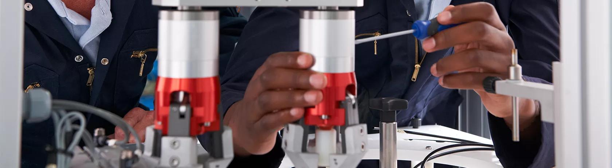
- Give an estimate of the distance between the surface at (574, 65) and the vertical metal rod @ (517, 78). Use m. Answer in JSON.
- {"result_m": 0.100}
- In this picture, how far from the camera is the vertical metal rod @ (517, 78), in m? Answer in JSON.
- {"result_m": 0.862}
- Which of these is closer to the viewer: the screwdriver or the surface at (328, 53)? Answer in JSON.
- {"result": "surface at (328, 53)"}
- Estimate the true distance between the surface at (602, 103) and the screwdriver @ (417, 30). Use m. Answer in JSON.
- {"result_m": 0.242}
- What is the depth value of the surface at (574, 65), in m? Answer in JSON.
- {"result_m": 0.766}
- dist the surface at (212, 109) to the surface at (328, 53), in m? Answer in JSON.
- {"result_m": 0.113}
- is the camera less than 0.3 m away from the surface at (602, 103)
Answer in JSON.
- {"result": false}
